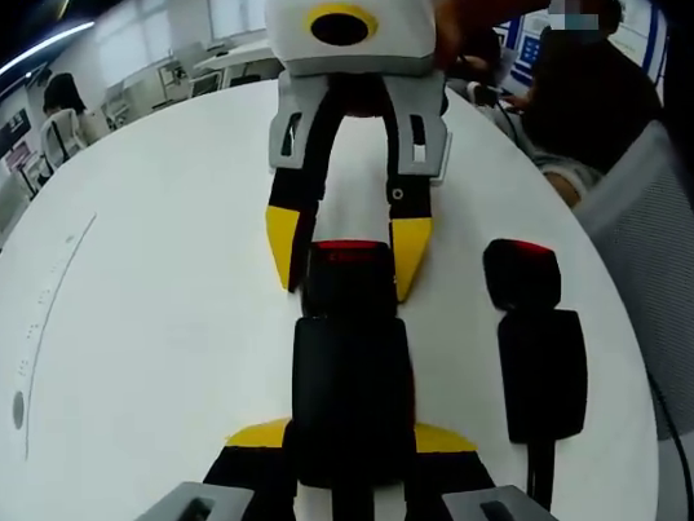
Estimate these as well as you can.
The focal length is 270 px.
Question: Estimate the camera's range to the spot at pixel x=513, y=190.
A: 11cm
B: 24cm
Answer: B

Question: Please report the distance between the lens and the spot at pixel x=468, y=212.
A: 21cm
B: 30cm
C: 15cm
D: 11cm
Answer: A

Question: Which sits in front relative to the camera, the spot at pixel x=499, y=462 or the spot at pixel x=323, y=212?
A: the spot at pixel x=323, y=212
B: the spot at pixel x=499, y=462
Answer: B

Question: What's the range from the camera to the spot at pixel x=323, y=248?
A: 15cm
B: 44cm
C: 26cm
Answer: A

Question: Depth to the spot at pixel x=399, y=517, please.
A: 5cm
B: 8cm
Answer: B

